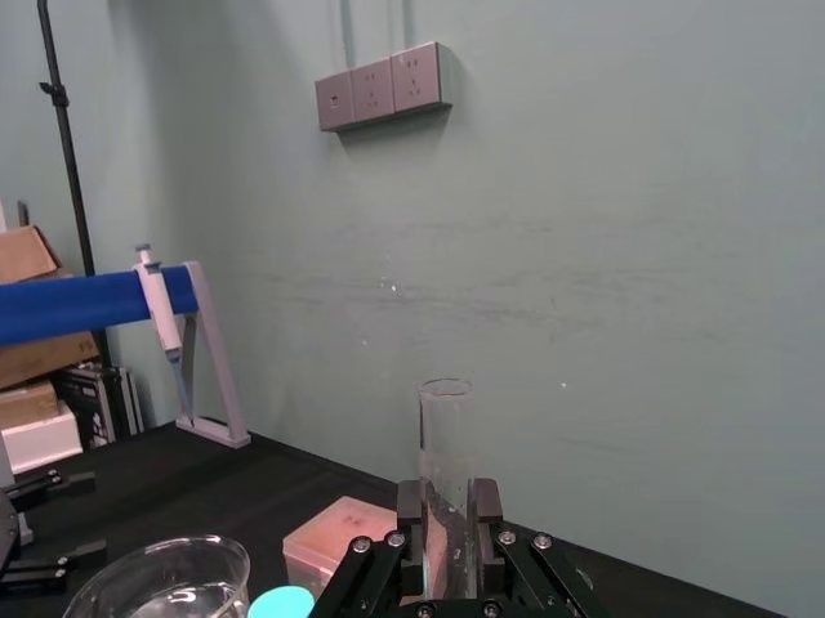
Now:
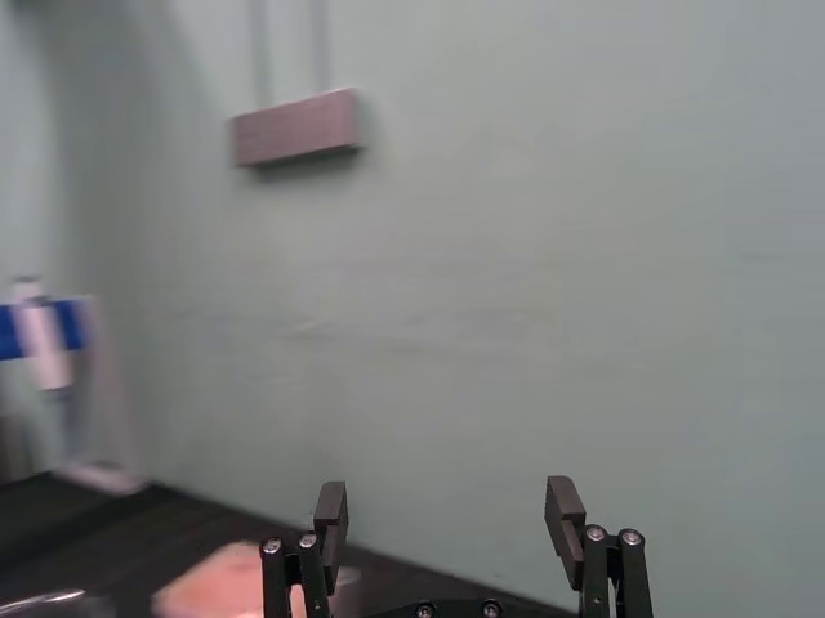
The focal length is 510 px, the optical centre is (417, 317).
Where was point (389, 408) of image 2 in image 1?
[478, 371]
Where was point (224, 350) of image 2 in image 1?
[314, 314]
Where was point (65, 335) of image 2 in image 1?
[171, 300]
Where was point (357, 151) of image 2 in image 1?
[444, 108]
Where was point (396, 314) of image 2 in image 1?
[485, 276]
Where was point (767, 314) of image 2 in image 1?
out of view
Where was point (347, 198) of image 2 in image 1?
[434, 159]
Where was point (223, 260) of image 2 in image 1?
[311, 226]
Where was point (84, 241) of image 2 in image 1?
[181, 211]
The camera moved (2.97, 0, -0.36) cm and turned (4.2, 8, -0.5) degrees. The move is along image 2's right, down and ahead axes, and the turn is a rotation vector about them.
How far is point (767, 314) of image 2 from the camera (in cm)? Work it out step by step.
In image 1: out of view, so can't triangulate
Depth ≈ 57.9 cm
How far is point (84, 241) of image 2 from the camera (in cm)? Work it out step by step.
In image 1: (181, 211)
Lens distortion: small
Without the rotation = (181, 211) rotated by (-4.2, -8, 0.5) degrees = (93, 240)
Shift in x = 93 - 84 = 9 px, too small to triangulate
Depth ≈ 125.5 cm
